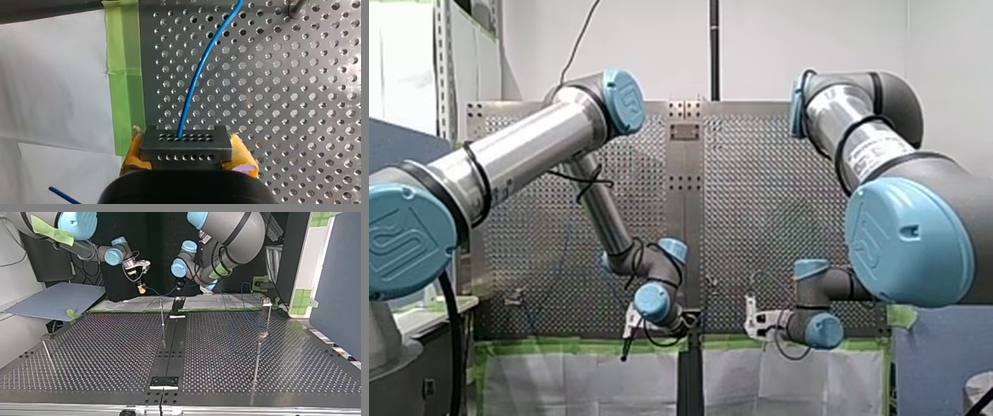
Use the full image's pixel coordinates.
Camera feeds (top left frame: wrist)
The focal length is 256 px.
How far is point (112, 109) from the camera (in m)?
0.37
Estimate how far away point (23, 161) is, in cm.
43.7
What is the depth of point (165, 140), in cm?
12.8
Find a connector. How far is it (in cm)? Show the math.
Location: (185, 147)
Opposite edges: (141, 147), (231, 148)
Apparent size = √((231 − 141)² + (148 − 147)²) = 90 px
Physical size ≈ 4.3 cm
Distance from the camera = focal length × physical size ÷ apparent size = 256 × 4.3 ÷ 90 = 12.2 cm
